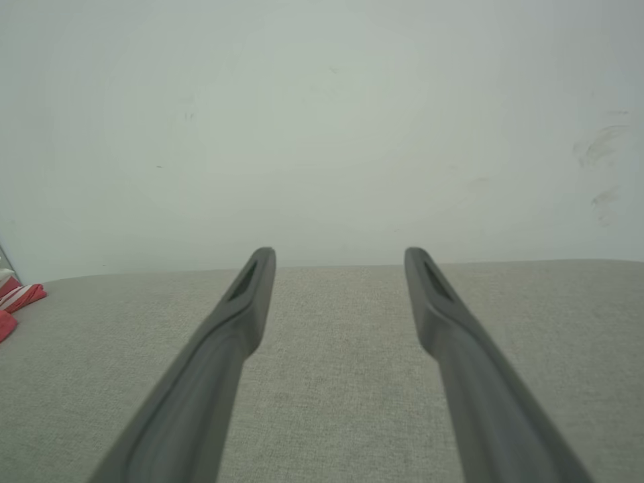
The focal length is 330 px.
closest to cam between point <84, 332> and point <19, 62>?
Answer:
Point <84, 332>, it seems.
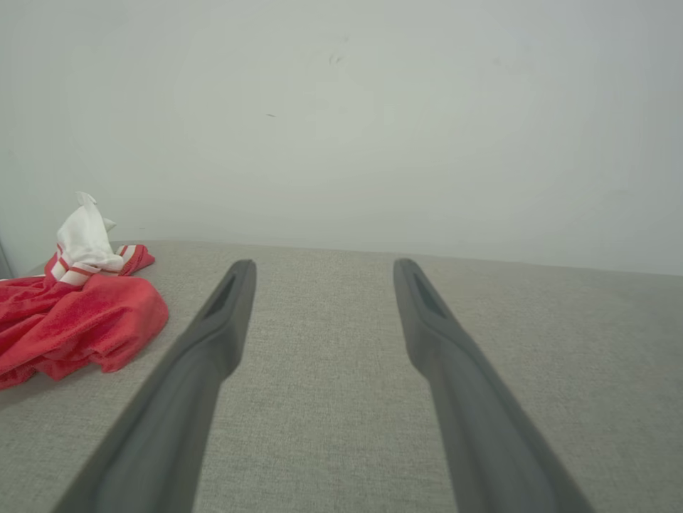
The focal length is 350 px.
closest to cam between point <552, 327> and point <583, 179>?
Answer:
Point <552, 327>, it seems.
